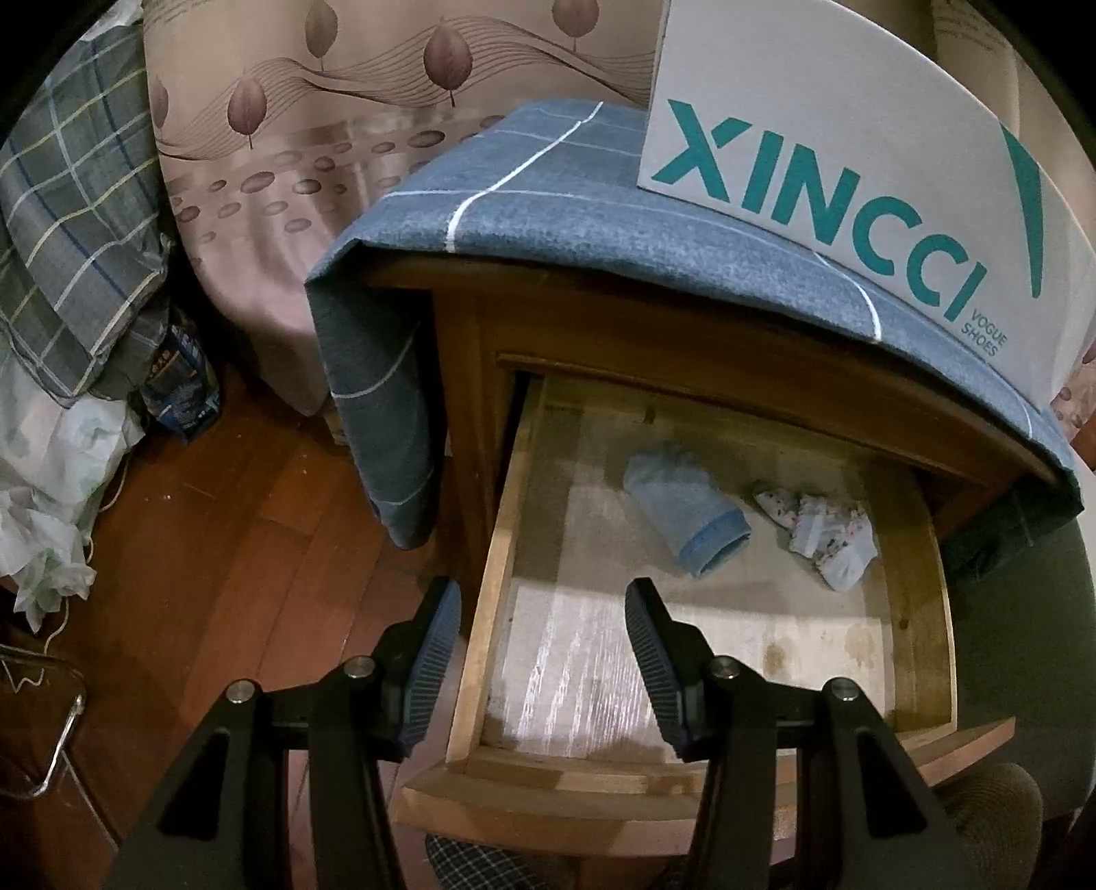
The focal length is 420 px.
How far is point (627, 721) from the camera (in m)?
0.227
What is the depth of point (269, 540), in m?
0.522
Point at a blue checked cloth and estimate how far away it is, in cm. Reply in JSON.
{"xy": [549, 206], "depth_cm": 9.8}
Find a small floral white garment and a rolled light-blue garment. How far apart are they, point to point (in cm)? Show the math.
Small floral white garment: pixel (826, 531), depth ≈ 28.0 cm
Rolled light-blue garment: pixel (689, 515), depth ≈ 27.2 cm
Difference in the image plane ≈ 13.0 cm
Depth difference = 28.0 − 27.2 = 0.8 cm
Total distance = √(difference in the image plane² + depth difference²) = √(13.0² + 0.8²) = 13.0 cm
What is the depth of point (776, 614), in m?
0.270
